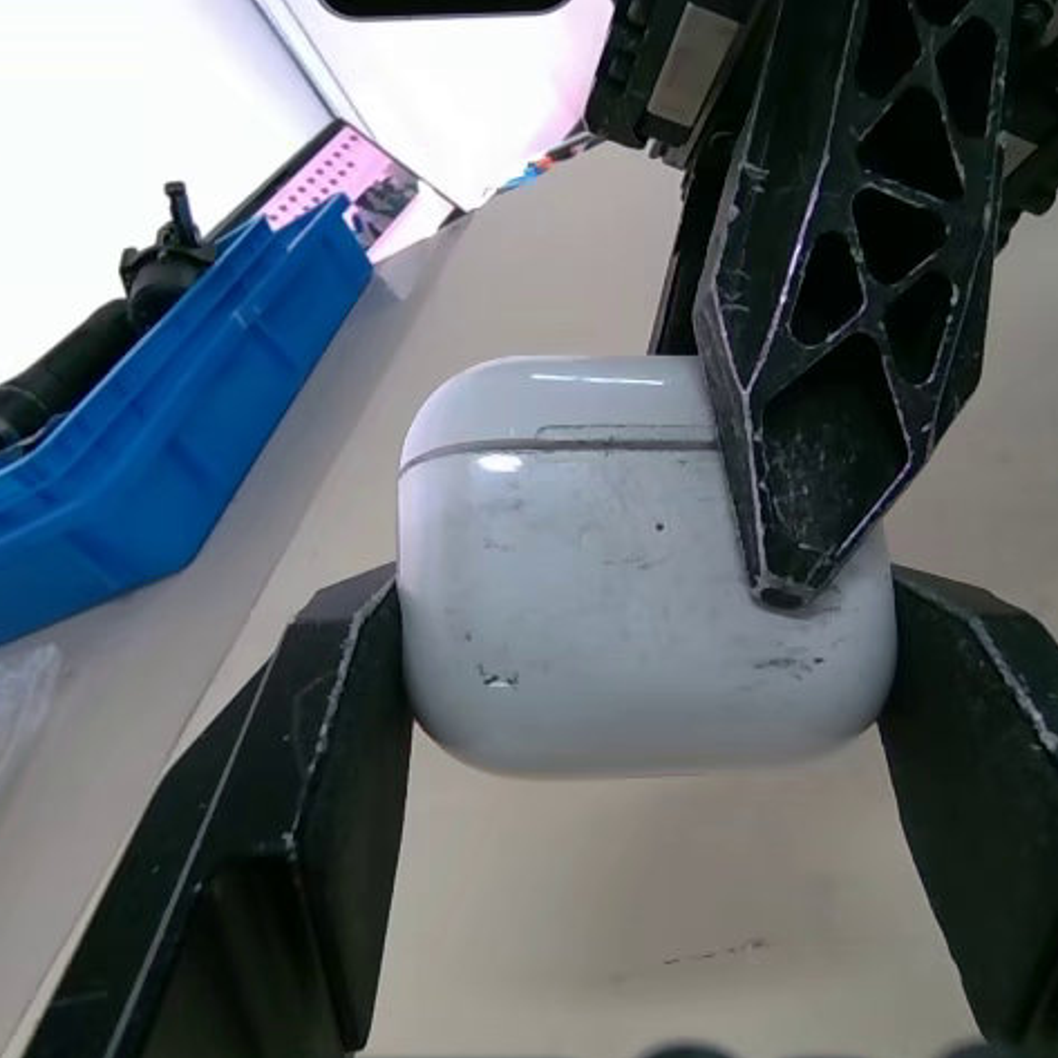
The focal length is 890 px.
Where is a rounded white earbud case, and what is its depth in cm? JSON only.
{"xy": [589, 636], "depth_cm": 8.0}
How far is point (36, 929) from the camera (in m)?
0.268
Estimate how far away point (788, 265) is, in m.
0.079
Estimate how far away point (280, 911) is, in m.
0.061
